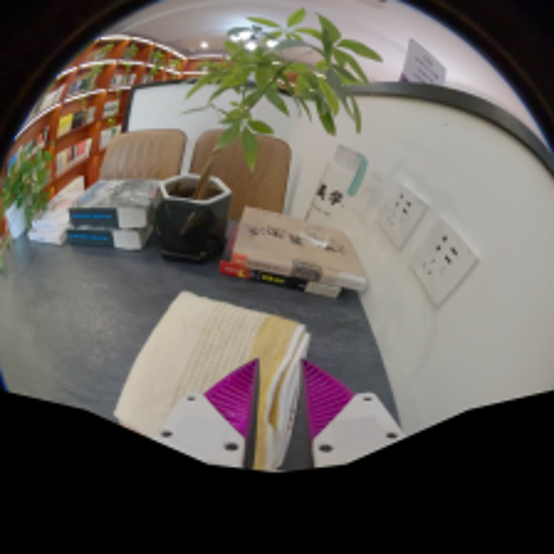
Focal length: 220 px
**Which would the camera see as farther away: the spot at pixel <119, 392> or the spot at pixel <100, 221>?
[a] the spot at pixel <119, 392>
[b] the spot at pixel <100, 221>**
[b] the spot at pixel <100, 221>

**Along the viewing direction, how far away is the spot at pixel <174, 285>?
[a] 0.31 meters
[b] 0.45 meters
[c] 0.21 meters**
[a] 0.31 meters

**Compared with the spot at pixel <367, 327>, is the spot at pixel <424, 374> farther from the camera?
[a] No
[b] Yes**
[a] No

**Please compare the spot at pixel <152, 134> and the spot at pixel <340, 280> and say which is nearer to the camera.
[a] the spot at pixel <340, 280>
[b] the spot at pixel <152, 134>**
[a] the spot at pixel <340, 280>

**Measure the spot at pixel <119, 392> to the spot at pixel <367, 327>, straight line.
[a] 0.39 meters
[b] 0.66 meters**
[a] 0.39 meters

